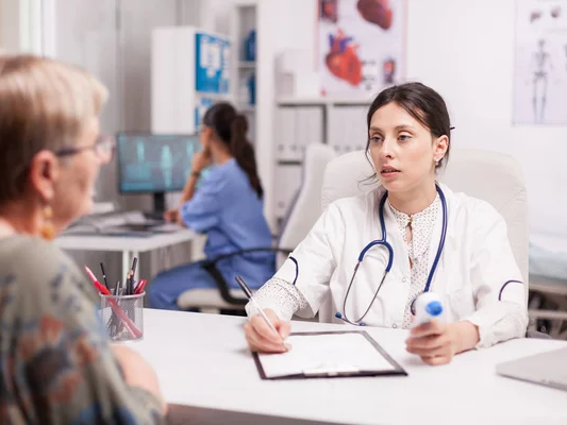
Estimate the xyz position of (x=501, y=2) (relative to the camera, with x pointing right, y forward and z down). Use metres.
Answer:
(1.46, 4.82, -1.41)

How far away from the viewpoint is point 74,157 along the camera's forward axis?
0.78 m

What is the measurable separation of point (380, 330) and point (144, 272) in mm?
2859

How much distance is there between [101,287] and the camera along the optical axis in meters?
1.41

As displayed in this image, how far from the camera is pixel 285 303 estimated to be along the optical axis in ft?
5.22

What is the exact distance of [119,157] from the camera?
383 centimetres

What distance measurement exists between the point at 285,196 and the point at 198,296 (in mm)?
1708

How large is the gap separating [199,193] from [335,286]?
68.2 inches

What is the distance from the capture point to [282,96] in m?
4.67

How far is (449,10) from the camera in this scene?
4.92m

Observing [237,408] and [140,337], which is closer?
[237,408]

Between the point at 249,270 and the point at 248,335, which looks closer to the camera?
the point at 248,335

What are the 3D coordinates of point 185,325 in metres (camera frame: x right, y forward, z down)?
(-0.20, 1.47, 0.23)

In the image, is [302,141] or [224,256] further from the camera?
[302,141]

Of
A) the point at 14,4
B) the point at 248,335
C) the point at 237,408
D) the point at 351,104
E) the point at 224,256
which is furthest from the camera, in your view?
the point at 351,104

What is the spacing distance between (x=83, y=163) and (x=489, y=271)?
108cm

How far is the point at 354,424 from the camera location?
965 millimetres

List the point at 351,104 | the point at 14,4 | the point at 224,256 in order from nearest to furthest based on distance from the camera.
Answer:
1. the point at 224,256
2. the point at 14,4
3. the point at 351,104

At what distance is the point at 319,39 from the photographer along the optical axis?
5.27 meters

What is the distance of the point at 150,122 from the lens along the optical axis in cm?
496

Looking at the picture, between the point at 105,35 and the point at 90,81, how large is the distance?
3886 mm

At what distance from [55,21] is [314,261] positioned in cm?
283

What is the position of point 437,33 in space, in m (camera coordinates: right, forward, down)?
(1.07, 4.96, -1.24)
